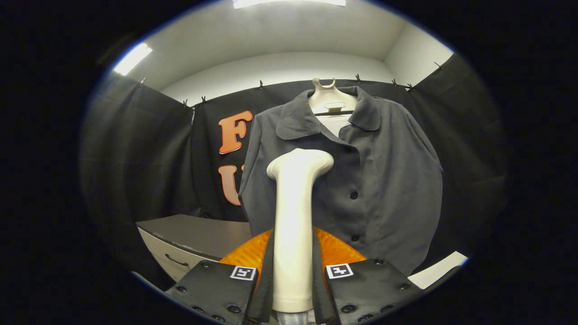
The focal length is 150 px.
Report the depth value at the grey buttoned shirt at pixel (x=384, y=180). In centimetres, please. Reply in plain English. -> The grey buttoned shirt at pixel (x=384, y=180) lies at roughly 23.9cm from the camera.
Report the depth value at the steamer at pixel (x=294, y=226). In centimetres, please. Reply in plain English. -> The steamer at pixel (x=294, y=226) lies at roughly 11.5cm from the camera.
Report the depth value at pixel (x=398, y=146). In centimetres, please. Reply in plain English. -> Pixel (x=398, y=146) lies at roughly 25.0cm from the camera.
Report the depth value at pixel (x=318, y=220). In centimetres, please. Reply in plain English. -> Pixel (x=318, y=220) lies at roughly 24.5cm from the camera.
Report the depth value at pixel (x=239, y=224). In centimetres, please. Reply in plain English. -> Pixel (x=239, y=224) lies at roughly 52.0cm from the camera.
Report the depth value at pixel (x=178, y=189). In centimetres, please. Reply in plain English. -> Pixel (x=178, y=189) lies at roughly 81.2cm from the camera.
